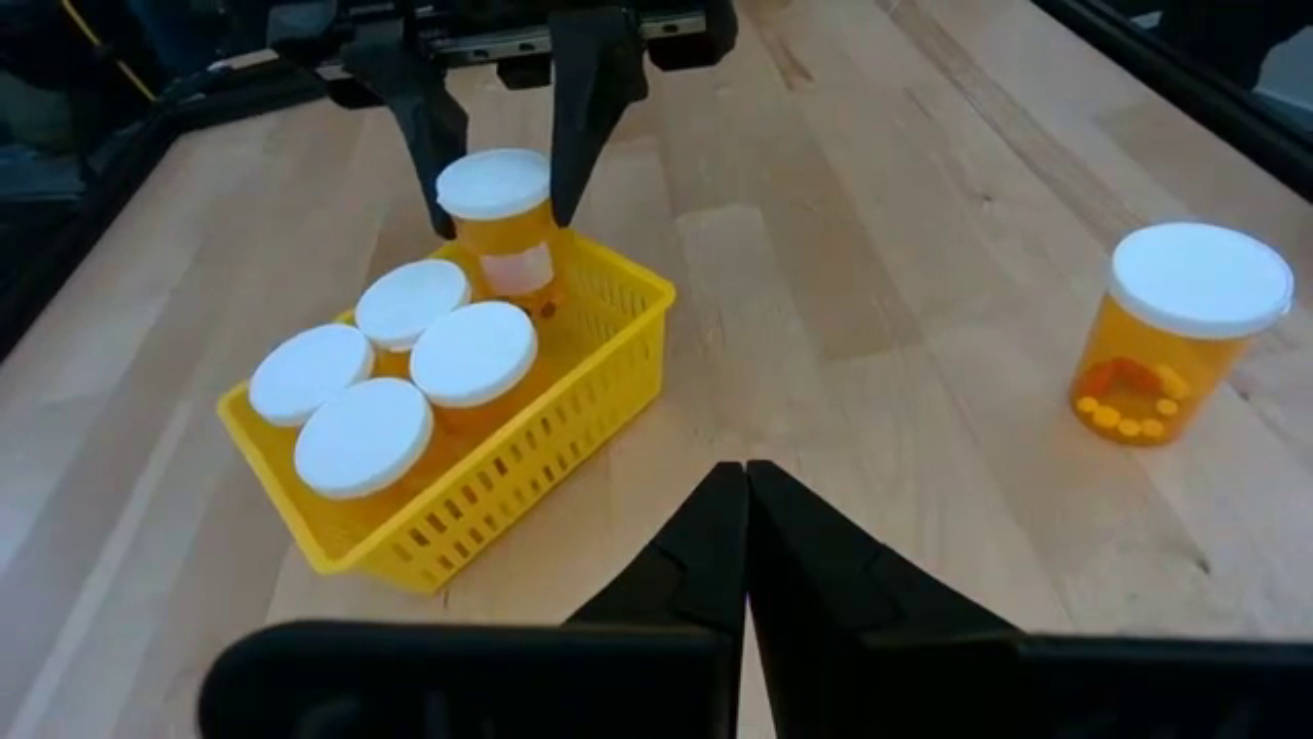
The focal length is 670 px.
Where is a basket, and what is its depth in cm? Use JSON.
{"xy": [407, 540], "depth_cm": 20.3}
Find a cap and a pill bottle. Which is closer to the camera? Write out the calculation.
Cap: pixel (476, 349), depth ≈ 22.4 cm
Pill bottle: pixel (1201, 286), depth ≈ 19.2 cm
Compare the depths: 19.2 < 22.4
Answer: pill bottle
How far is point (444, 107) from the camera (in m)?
0.274
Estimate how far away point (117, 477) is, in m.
0.317
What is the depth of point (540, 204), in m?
0.250
